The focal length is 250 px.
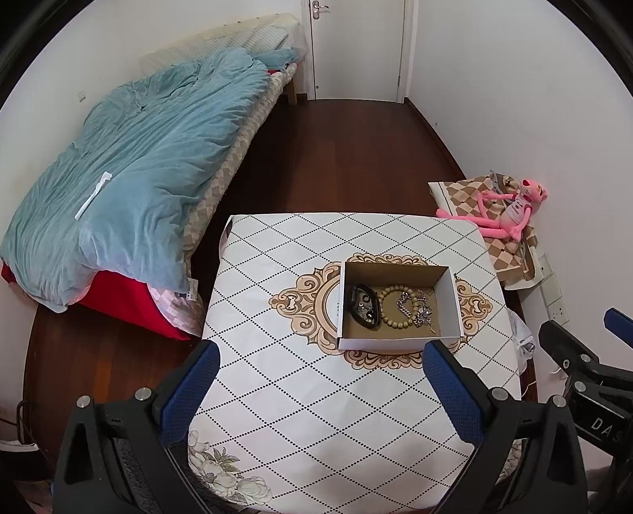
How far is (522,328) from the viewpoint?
0.597m

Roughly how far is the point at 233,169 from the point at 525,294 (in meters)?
1.158

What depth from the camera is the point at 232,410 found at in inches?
12.21

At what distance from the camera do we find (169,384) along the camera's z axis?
0.231 ft

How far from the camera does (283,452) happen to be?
27.3 cm

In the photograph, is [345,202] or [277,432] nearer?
[277,432]

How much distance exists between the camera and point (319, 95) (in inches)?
79.57

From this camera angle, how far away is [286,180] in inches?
51.85

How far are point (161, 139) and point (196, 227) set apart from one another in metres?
0.339

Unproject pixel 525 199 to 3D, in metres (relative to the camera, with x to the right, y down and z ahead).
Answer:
(0.750, -0.221, 0.637)

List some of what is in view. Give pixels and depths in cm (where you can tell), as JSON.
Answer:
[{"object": "rumpled blue duvet", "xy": [148, 157], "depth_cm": 45.8}, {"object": "white door", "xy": [354, 44]}]

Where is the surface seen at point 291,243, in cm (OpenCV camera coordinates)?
(-5.0, -2.7, 48.7)

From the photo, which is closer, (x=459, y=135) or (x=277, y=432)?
(x=277, y=432)

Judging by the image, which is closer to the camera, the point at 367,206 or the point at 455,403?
the point at 455,403

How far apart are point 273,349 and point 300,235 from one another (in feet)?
0.758

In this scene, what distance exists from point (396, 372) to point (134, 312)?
0.665 meters

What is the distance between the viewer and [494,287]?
0.405m

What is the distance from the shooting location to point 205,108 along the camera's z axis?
0.673 m
